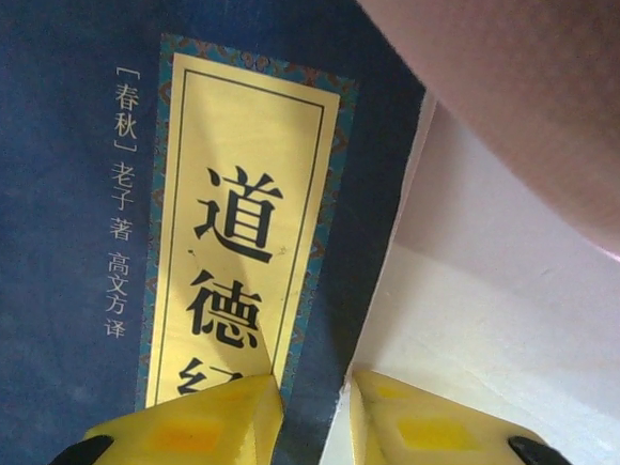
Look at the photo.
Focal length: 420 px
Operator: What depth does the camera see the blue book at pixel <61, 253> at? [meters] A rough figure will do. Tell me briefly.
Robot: The blue book at pixel <61, 253> is at a depth of 0.08 m.
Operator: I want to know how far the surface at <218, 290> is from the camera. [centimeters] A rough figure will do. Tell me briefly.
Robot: Measured from the camera, the surface at <218, 290> is 8 cm away.
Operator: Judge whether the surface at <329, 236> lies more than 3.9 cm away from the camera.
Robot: yes
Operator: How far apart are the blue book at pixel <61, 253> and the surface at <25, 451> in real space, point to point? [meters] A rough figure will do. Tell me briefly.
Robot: distance from the blue book at pixel <61, 253> to the surface at <25, 451> is roughly 0.06 m
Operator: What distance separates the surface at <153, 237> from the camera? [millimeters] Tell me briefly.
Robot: The camera sees the surface at <153, 237> at a depth of 79 mm.
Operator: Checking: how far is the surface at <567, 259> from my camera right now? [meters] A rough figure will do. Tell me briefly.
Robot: From the lens, the surface at <567, 259> is about 0.07 m away.
